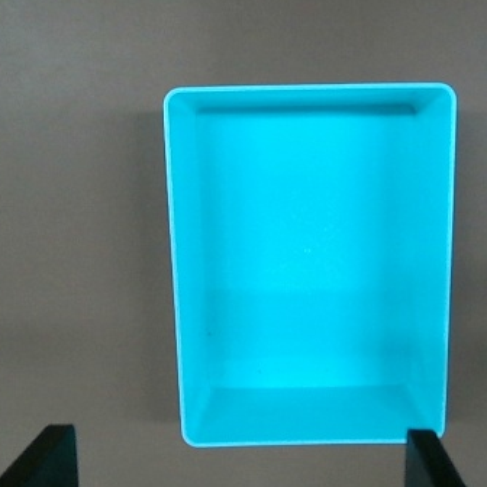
The turquoise bin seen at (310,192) is how far from the camera? 0.56 m
Does the end effector need a leftward or rightward shift to align with the turquoise bin? Right
Quick one: in the hand's frame, is the turquoise bin up or down from the tool line, and how far? 0.06 m up
